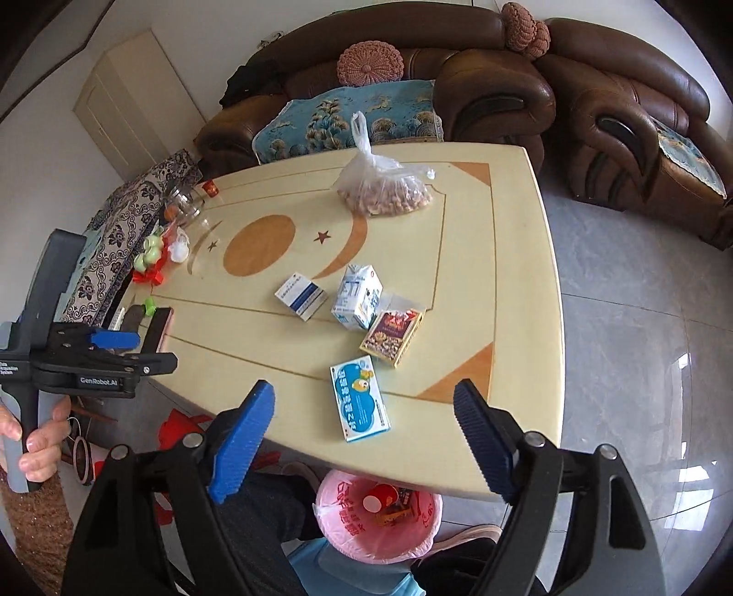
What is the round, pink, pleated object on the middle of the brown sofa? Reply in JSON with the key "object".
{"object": "cushion"}
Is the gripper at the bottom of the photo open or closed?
Wide open
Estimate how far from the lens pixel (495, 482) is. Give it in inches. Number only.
2.7
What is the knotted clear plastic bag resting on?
The knotted plastic bag is resting on the cream-coloured table.
